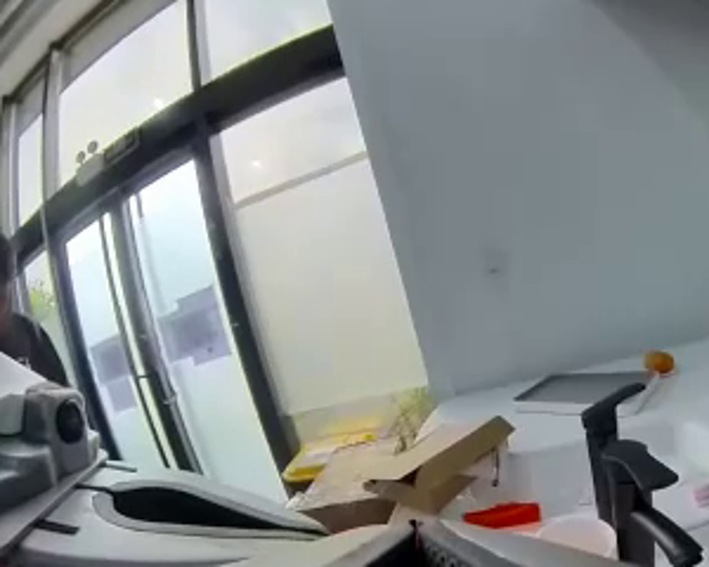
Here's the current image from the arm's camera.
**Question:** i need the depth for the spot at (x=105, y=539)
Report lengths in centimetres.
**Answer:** The spot at (x=105, y=539) sits about 8.6 cm away.

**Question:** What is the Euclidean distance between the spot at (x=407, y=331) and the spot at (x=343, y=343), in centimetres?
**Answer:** approx 35.0 cm

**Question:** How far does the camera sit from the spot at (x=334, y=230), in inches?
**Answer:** It's roughly 75.6 in from the lens.

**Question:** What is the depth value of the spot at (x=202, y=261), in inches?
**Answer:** I'd say 85.4 in.

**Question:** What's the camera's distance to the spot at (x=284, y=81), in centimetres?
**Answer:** 201.5 cm from the camera.

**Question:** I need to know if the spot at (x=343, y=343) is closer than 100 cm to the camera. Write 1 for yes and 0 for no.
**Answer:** 0

